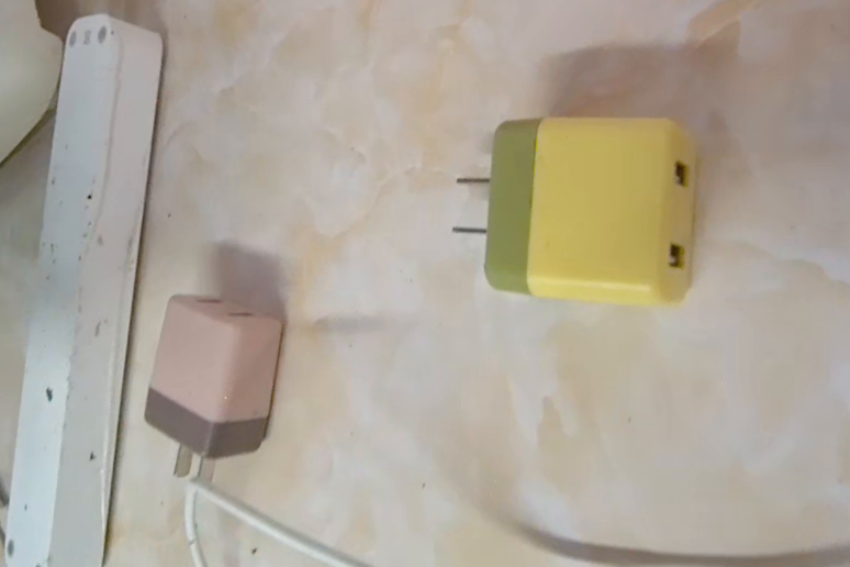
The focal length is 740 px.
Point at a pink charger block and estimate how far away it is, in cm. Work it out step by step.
Pixel: (213, 369)
Opposite edges: (153, 367), (272, 390)
Apparent size = sqrt((272 - 153)^2 + (390 - 367)^2) = 121 px
Actual size ≈ 4.4 cm
Depth = focal length * actual size / apparent size = 740 * 4.4 / 121 = 26.9 cm
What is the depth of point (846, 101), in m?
0.170
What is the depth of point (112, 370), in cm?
31.7
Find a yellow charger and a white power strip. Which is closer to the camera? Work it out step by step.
Yellow charger: at (586, 181), depth ≈ 17.9 cm
White power strip: at (110, 53), depth ≈ 30.9 cm
Comparison: 17.9 < 30.9
Answer: yellow charger
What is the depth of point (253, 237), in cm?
28.6
